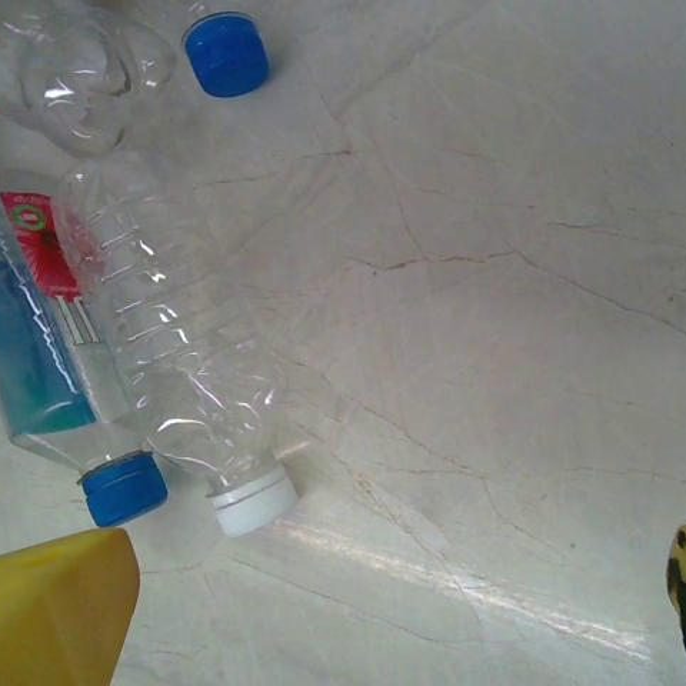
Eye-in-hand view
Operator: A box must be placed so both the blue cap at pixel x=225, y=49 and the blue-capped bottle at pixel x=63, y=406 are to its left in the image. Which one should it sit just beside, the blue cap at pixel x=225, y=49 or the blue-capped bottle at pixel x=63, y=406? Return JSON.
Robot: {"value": "the blue cap"}
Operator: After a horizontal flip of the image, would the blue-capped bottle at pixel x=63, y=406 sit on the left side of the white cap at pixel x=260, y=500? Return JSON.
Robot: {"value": "no"}
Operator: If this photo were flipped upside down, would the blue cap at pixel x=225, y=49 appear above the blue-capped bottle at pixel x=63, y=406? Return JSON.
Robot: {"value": "no"}
